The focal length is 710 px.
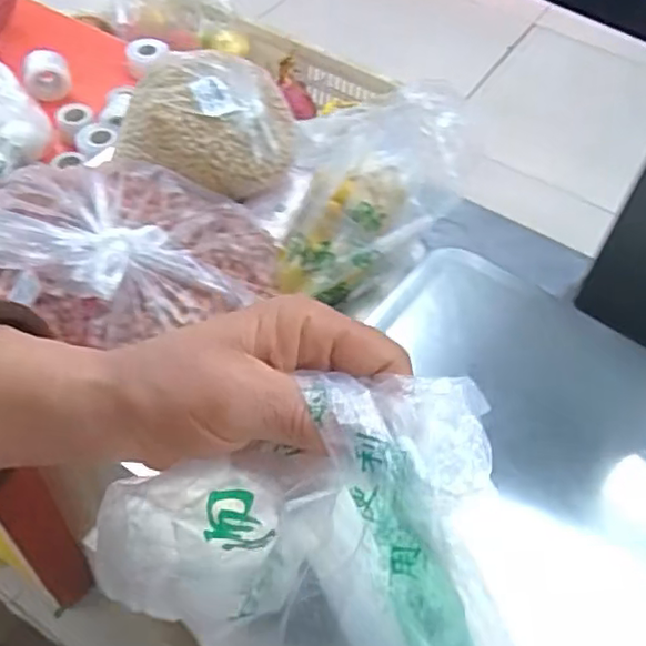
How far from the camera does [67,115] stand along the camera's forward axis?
873mm

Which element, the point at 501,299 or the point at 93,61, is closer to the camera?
the point at 501,299

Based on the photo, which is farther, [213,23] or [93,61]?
[213,23]

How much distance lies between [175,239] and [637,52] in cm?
245.5

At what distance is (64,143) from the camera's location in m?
0.886

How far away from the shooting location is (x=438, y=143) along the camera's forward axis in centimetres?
65.2

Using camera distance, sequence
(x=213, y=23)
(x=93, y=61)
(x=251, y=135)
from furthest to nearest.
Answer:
(x=213, y=23), (x=93, y=61), (x=251, y=135)

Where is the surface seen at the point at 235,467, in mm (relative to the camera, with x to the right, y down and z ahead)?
(-34, 56, 284)

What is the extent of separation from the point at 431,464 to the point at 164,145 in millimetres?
511

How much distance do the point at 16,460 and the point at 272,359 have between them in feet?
0.446

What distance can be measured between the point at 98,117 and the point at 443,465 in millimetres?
772

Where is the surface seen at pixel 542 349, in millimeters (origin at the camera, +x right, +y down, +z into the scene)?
(190, 22, 617)

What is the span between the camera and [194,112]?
0.663 metres

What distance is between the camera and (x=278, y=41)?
1415 mm

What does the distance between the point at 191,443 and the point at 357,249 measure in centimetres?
38.0

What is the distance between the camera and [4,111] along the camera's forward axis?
779mm

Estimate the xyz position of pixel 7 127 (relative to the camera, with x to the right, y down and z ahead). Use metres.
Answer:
(-0.346, -0.215, 0.778)

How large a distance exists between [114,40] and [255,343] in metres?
0.889

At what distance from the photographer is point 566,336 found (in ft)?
2.030

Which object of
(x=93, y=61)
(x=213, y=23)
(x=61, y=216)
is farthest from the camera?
(x=213, y=23)

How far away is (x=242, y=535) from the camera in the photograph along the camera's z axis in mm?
269

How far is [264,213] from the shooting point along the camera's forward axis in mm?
710

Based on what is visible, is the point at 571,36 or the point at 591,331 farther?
the point at 571,36
